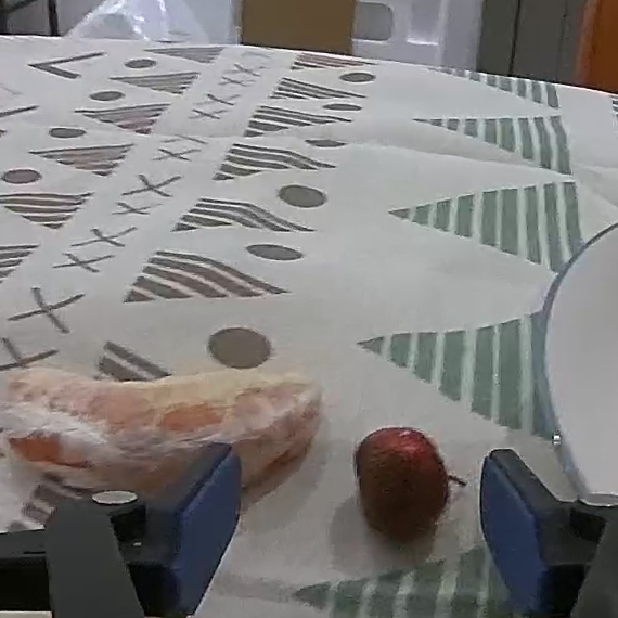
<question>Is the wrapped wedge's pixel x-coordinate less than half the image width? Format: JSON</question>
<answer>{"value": "yes"}</answer>
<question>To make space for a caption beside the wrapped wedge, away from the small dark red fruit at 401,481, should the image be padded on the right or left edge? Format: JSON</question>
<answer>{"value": "left"}</answer>
